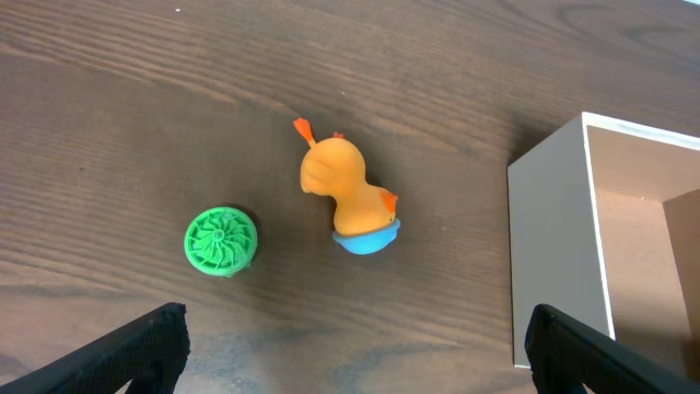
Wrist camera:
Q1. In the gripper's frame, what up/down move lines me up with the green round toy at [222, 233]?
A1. The gripper should go 2.6in down.

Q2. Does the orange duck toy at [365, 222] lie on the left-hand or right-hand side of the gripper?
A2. My answer: right.

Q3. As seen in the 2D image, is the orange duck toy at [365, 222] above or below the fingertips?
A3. In the 2D image, the orange duck toy at [365, 222] is above the fingertips.

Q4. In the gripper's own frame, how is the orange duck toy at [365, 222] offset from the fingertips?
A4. You'd move 0.4in right, 2.4in down and 6.3in forward.

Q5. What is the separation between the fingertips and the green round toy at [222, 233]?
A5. About 7.5in from the green round toy at [222, 233].

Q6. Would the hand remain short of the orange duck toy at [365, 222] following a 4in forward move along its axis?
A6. yes

